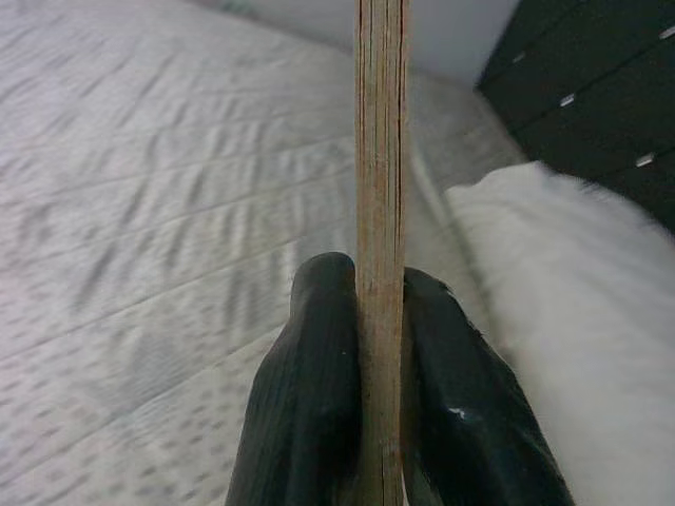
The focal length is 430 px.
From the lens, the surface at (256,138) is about 75.6 cm away.
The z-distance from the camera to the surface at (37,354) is 37.8 cm.
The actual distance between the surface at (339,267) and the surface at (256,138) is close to 71.7 cm.
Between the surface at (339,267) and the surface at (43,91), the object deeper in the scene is the surface at (43,91).
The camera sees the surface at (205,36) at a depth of 101.6 cm.
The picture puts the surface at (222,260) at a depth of 52.3 cm.
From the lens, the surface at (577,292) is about 48.3 cm away.
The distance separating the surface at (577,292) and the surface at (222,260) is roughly 41.6 cm.
